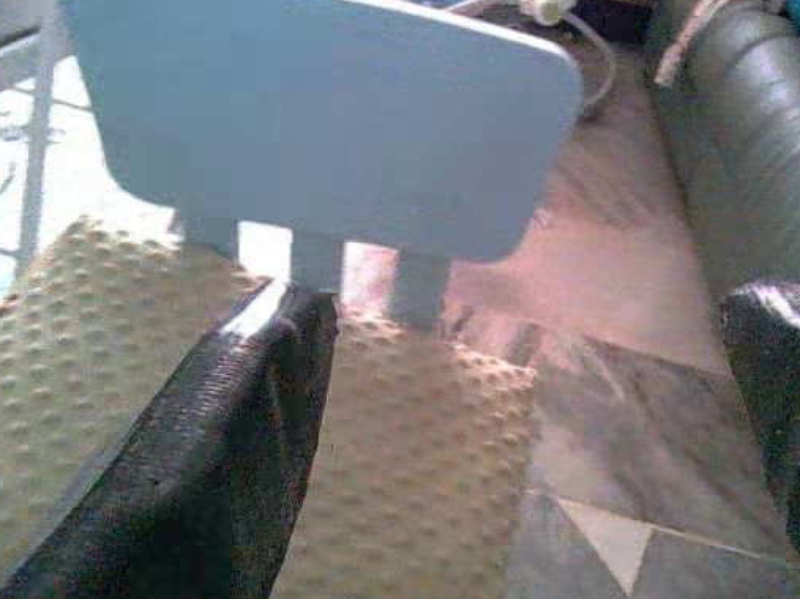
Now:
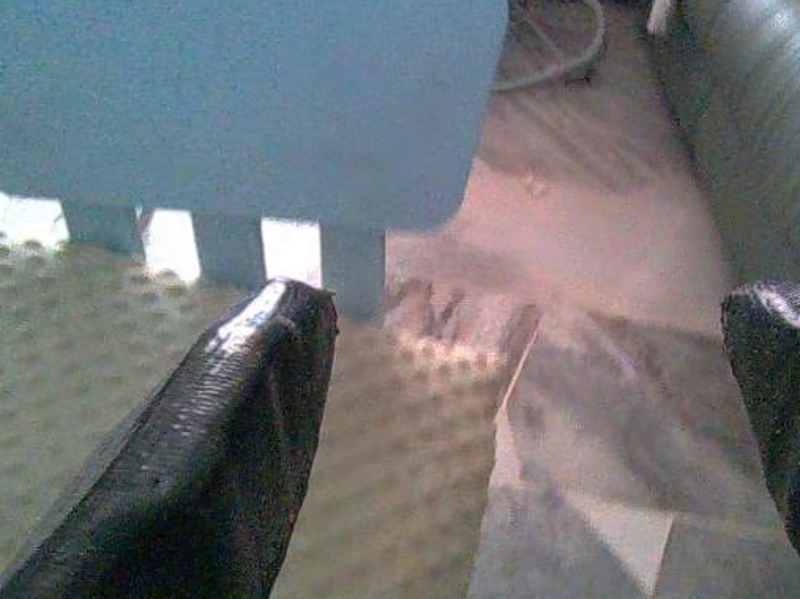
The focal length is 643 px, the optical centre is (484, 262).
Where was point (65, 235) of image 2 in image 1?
[182, 238]
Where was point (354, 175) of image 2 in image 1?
[434, 212]
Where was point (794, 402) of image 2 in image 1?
on the gripper
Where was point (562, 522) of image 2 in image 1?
[555, 524]
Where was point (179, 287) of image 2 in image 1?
hidden
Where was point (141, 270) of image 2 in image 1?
[244, 273]
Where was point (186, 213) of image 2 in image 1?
[289, 230]
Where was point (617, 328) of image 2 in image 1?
[610, 354]
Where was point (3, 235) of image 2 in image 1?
[127, 234]
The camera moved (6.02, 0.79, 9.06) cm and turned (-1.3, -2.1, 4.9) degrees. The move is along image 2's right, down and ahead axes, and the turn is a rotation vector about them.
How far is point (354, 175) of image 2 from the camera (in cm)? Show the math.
Same point in image 1: (434, 212)
Lens distortion: small
Corrected for the turn = (434, 212) rotated by (1.3, 2.1, -4.9) degrees = (453, 201)
Parallax in x = 453 - 354 = 99 px
Pixels from centre = 453 - 484 = -31 px
Depth = (focal length * move right - pixels from centre * move ahead) / parallax = (643 * 6.02 - (-31) * 9.06) / 99 = (3870.86 - (-280.86)) / 99 = 4151.72 / 99 = 41.9 cm
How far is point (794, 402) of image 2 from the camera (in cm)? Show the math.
Same point in image 1: it moves with the camera, so can't triangulate
Depth by eye ~ 8.2 cm
